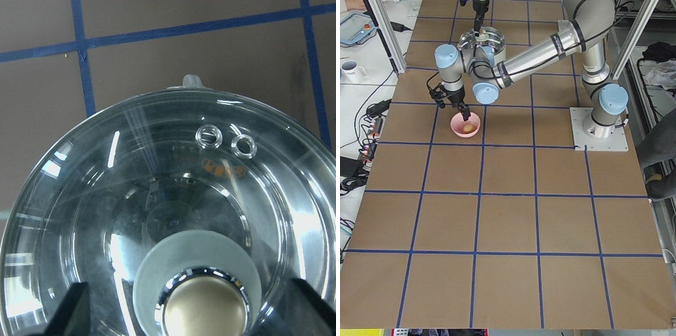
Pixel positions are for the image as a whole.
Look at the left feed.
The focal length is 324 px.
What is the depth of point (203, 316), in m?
0.139
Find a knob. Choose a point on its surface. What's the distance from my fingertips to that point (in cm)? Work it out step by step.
Where the fingertips would meet: at (185, 287), depth ≈ 16.0 cm
Knob: at (205, 311), depth ≈ 14.0 cm
Forward = object depth - fingertip depth = 14.0 - 16.0 = -2.0 cm
Right of the fingertips ≈ 0.7 cm
Down from the fingertips ≈ 0.3 cm
Total distance = √(forward² + right² + down²) = √((-2.0)² + 0.7² + 0.3²) = 2.1 cm
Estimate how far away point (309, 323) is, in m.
0.123
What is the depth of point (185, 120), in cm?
21.9
